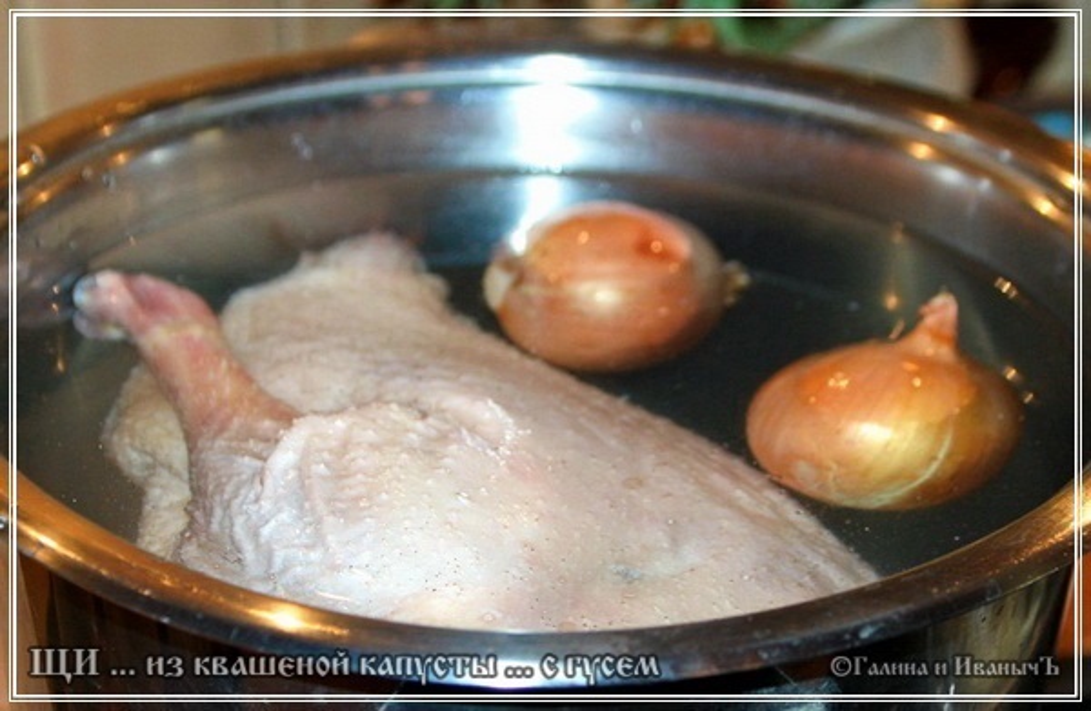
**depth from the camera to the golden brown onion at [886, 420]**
0.576 m.

